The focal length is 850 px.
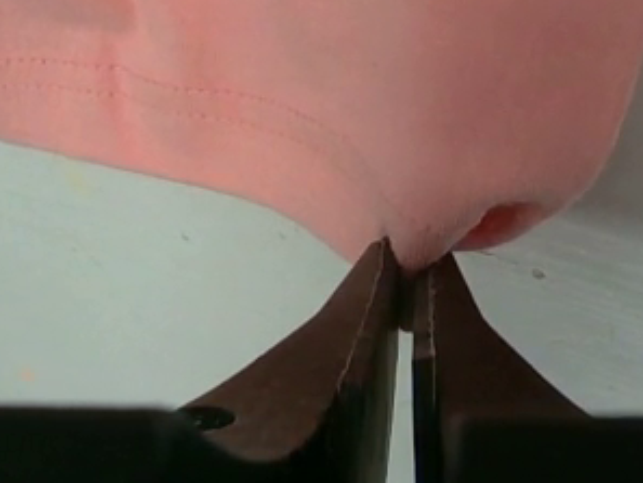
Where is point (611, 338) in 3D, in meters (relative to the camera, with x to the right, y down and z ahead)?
(0.061, 0.021, 0.173)

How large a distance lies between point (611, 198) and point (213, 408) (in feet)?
0.325

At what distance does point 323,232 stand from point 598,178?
0.060 m

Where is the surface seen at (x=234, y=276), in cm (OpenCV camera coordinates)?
(-2.1, 0.8, 21.7)

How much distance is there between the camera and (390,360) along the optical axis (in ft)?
0.322

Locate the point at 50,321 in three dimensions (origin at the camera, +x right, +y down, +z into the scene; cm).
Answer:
(-8.0, 2.3, 27.0)

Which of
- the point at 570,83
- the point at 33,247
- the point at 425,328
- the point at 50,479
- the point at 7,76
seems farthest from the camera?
the point at 33,247

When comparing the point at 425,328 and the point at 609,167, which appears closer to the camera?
the point at 425,328

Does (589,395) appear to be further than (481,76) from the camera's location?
Yes

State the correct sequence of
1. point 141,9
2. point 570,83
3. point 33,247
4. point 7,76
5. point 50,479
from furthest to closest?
point 33,247
point 7,76
point 141,9
point 570,83
point 50,479

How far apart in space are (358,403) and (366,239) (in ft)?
0.286

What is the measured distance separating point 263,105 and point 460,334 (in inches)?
3.41

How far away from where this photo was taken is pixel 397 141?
155 millimetres

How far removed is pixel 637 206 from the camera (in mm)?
152

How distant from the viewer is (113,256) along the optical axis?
0.236 metres

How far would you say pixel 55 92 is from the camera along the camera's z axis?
0.192 meters

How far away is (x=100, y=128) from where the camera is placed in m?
0.193

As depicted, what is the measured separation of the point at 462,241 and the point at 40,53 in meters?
0.101

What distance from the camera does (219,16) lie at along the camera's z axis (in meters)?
0.165

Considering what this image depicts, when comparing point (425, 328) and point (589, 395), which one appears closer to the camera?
point (425, 328)

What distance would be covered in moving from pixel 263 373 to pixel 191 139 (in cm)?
10.2

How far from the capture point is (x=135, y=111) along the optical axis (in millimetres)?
187

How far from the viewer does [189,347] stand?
0.245 m
